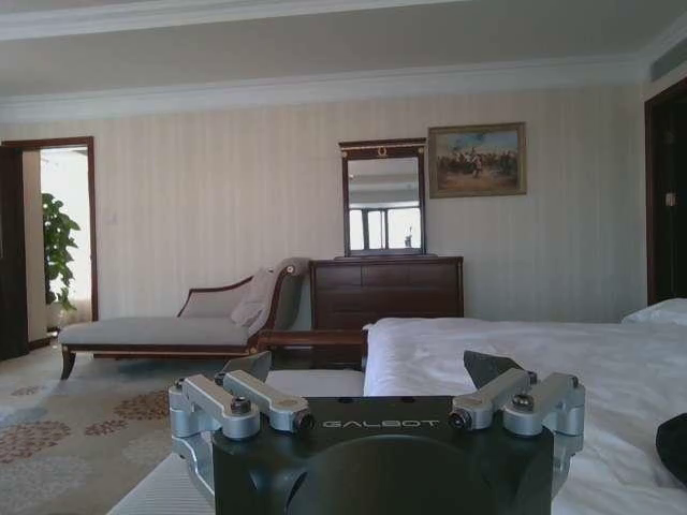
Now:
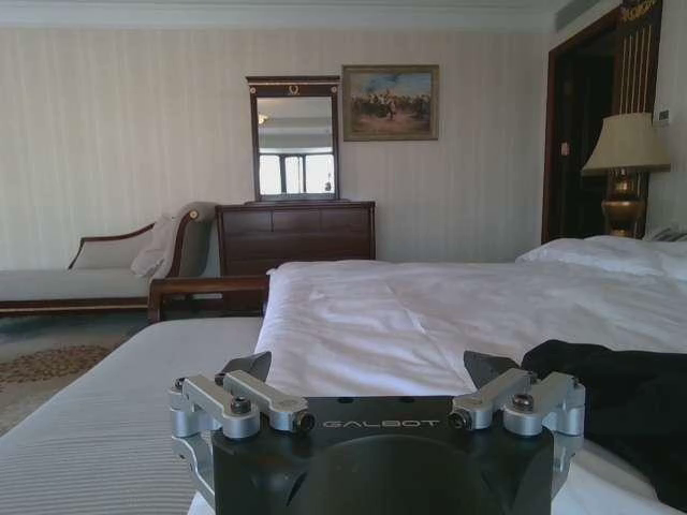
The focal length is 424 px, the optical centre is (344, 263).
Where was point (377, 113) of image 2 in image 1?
[463, 170]
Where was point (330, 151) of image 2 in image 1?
[413, 206]
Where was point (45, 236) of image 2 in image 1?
[160, 287]
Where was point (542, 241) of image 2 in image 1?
[650, 302]
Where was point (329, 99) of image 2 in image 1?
[415, 159]
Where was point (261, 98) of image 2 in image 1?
[352, 160]
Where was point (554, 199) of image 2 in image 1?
[660, 252]
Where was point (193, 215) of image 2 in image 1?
[290, 269]
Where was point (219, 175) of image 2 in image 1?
[312, 232]
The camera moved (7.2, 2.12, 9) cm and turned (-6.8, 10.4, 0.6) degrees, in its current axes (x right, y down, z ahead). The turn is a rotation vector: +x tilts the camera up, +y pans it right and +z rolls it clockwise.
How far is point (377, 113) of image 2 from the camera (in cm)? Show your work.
In image 1: (463, 170)
Lens distortion: small
Without the rotation = (463, 170) rotated by (6.8, -10.4, -0.6) degrees = (384, 119)
Shift in x = 384 - 377 = 7 px, too small to triangulate
Depth by eye ~ 345.8 cm
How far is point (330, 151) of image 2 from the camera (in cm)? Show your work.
In image 1: (413, 206)
Lens distortion: small
Without the rotation = (413, 206) rotated by (6.8, -10.4, -0.6) degrees = (335, 154)
Shift in x = 335 - 330 = 5 px, too small to triangulate
Depth by eye ~ 344.4 cm
